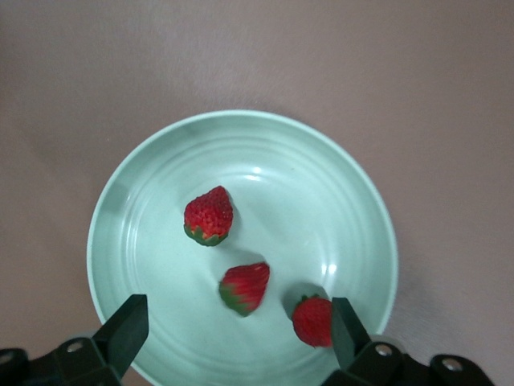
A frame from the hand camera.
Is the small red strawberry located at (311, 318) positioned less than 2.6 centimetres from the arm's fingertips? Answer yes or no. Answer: no
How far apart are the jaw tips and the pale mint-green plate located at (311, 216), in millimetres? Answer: 84 millimetres
